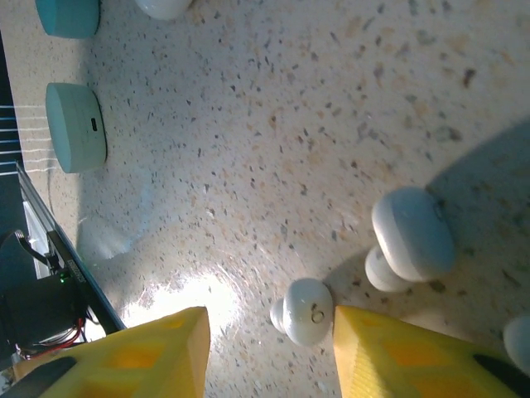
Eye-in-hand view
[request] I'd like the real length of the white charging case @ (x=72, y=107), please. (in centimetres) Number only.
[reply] 5.6
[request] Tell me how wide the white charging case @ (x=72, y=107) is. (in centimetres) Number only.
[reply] 3.7
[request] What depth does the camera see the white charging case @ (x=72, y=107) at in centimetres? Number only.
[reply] 20.2
